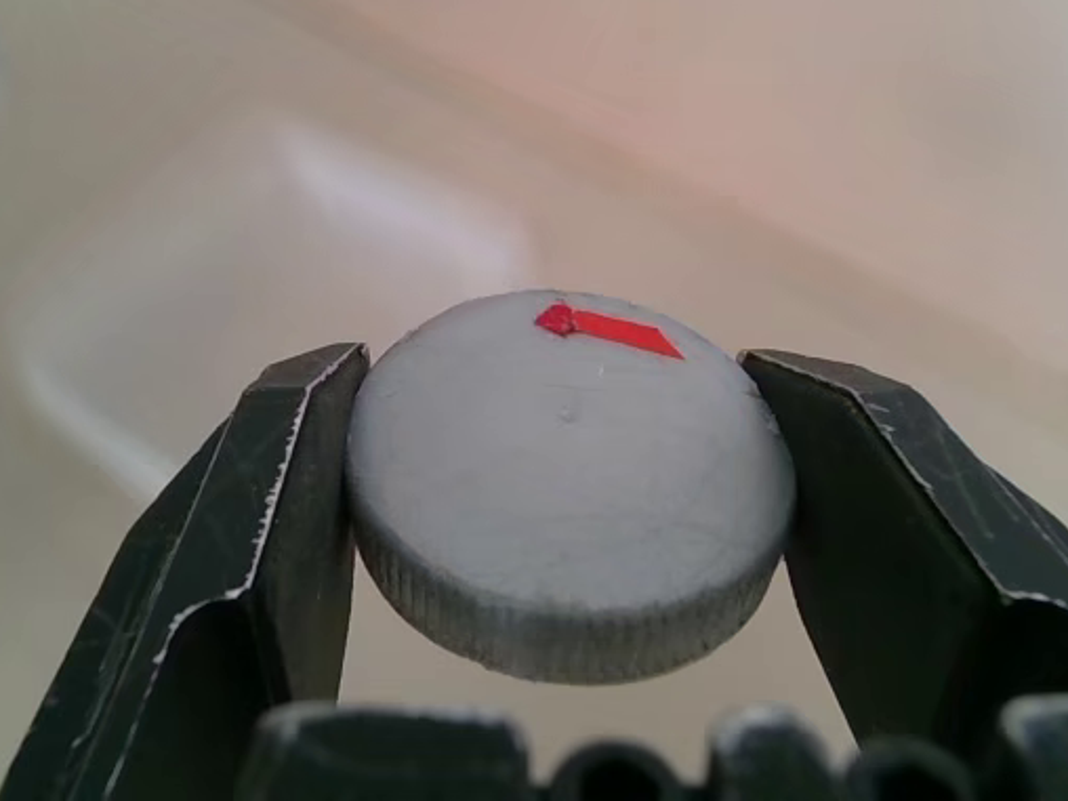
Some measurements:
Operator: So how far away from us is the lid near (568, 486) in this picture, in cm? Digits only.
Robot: 8.0
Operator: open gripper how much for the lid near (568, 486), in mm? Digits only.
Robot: 44
